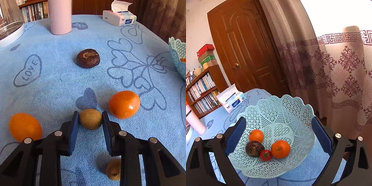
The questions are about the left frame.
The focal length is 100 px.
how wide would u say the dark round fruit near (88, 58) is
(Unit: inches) Roughly 1.6 inches.
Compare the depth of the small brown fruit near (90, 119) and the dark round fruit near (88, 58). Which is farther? The farther one is the dark round fruit.
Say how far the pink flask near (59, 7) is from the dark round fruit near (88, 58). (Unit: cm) 17.2 centimeters
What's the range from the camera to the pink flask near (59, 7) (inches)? Approximately 7.6 inches.
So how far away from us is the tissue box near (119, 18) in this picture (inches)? Somewhere near 11.8 inches.
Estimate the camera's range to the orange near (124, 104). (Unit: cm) Around 11.2 centimeters.
